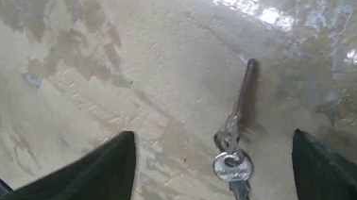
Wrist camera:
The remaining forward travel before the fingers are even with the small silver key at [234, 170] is 0.8 cm.
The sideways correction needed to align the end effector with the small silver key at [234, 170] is 1.0 cm to the right.
